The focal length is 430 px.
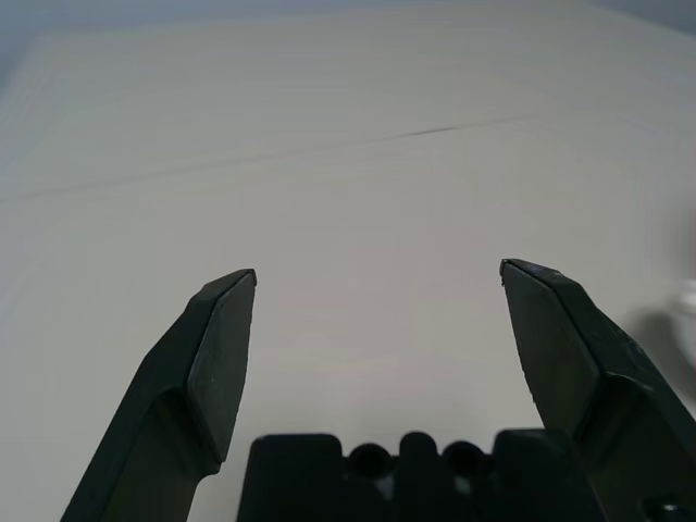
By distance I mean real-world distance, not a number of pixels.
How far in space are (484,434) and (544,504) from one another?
0.652 feet

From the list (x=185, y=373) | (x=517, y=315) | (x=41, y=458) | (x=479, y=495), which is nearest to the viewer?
(x=479, y=495)

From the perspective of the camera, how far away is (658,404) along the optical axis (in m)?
0.07

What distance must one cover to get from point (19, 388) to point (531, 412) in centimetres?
30.6

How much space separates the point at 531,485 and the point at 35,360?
310 mm

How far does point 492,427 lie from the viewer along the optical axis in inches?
9.59

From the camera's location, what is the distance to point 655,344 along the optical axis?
0.28 metres

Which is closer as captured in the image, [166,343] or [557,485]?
[557,485]

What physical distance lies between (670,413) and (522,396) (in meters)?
0.21

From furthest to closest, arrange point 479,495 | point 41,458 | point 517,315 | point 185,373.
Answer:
point 41,458
point 517,315
point 185,373
point 479,495

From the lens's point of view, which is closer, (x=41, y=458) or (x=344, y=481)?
(x=344, y=481)

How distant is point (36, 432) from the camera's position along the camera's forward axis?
0.23m

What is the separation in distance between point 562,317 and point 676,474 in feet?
0.11

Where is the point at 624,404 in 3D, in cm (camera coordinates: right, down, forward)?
(4.8, 2.5, 7.5)

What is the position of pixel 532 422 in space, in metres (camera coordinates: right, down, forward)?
(0.104, 0.091, 0.246)

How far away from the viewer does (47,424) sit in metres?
0.24

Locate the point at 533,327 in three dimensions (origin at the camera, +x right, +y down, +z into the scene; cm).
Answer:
(4.4, 1.5, 10.4)

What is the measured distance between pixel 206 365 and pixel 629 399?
0.263 ft

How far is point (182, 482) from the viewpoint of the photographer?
0.275ft

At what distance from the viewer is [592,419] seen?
0.261 ft

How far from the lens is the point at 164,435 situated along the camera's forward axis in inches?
3.12

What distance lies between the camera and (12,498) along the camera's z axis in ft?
0.69

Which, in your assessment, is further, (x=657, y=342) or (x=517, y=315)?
(x=657, y=342)
